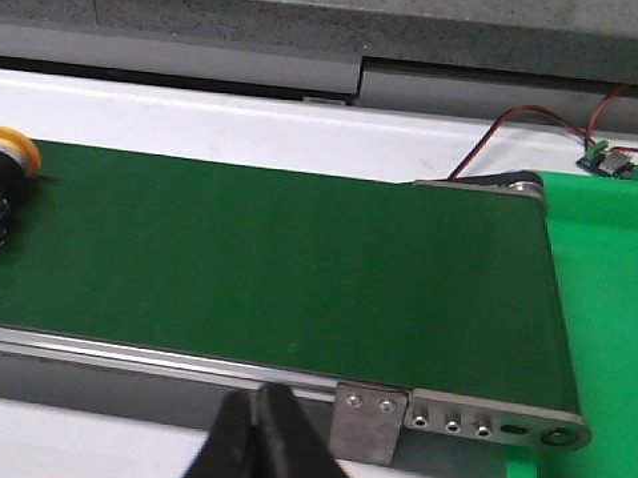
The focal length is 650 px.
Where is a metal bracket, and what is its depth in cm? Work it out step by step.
Location: (369, 412)
Edge pixels: (334, 417), (399, 429)
Apparent size = sqrt((399 - 334)**2 + (429 - 417)**2) = 66 px
Physical size ~ 3.2 cm
Distance = focal length * physical size / apparent size = 650 * 3.2 / 66 = 31.5 cm
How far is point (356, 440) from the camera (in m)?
0.34
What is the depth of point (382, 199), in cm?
39.4
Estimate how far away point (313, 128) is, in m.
0.56
